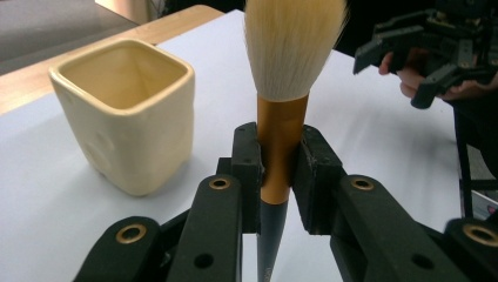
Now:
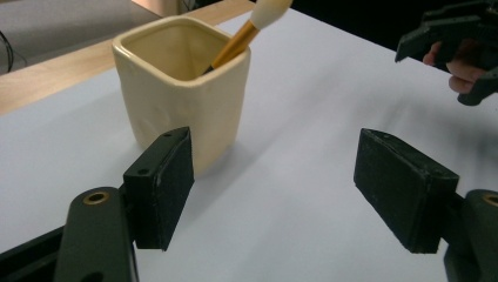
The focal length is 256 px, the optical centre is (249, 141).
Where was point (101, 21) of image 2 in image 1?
[66, 26]
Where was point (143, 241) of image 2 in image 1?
on the gripper
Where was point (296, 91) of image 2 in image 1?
[256, 101]
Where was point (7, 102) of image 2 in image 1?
out of view
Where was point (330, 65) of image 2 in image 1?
hidden
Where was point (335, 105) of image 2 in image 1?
hidden
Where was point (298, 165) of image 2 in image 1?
hidden
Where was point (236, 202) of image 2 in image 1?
hidden
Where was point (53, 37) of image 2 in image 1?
[12, 43]
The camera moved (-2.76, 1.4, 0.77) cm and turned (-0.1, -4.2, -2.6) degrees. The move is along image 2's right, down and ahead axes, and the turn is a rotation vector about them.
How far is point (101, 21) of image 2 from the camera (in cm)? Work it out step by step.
Match in image 1: (66, 26)
Lens distortion: small
Without the rotation = (66, 26) rotated by (0.1, 4.2, 2.6) degrees = (98, 23)
Parallax in x = 98 − 101 = -3 px, too small to triangulate
Estimated depth ≈ 175.1 cm
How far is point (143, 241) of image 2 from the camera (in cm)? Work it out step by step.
Match in image 1: it moves with the camera, so can't triangulate
Estimated depth ≈ 7.4 cm
